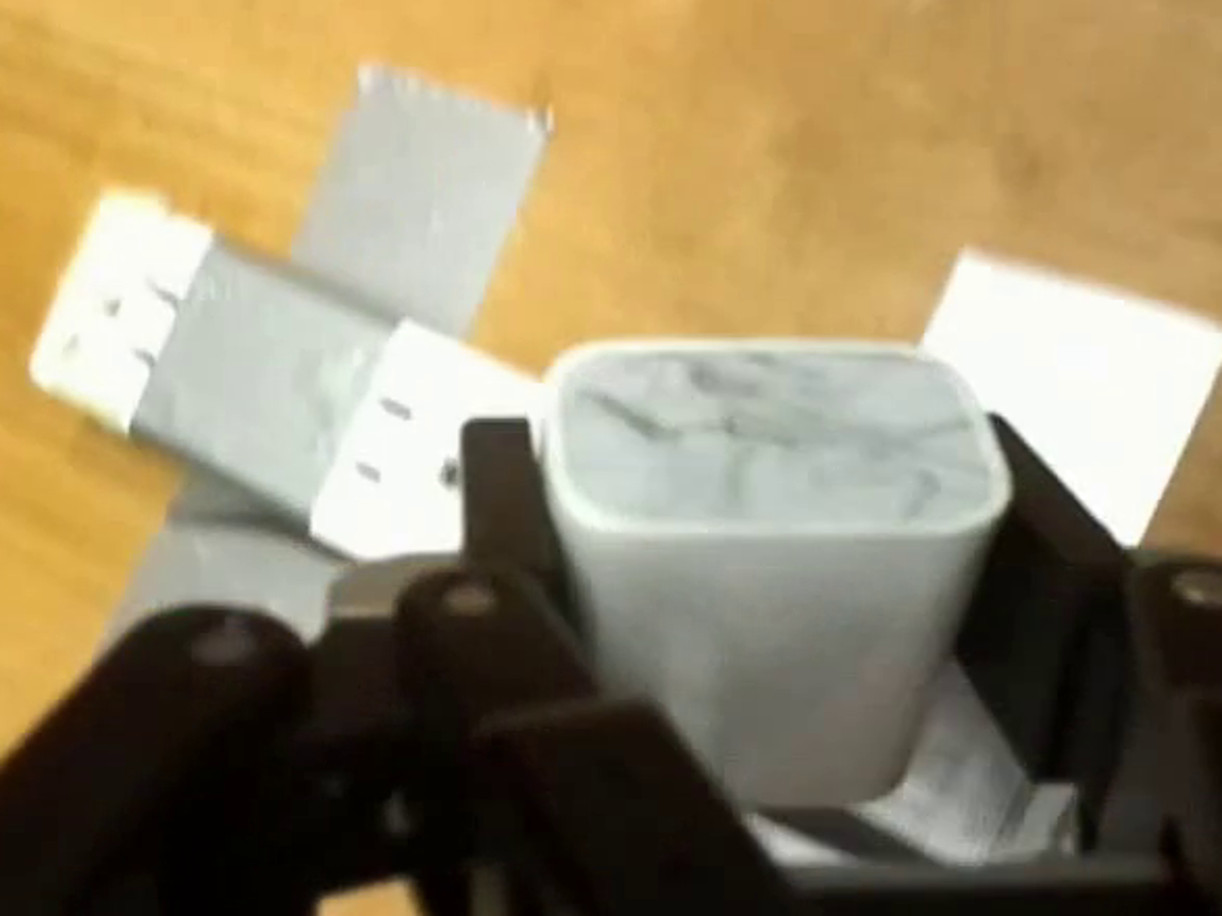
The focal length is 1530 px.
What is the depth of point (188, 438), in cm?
30.7
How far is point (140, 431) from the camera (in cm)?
31.3
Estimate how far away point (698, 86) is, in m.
0.303
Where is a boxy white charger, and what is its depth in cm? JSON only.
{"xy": [775, 638], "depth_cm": 14.7}
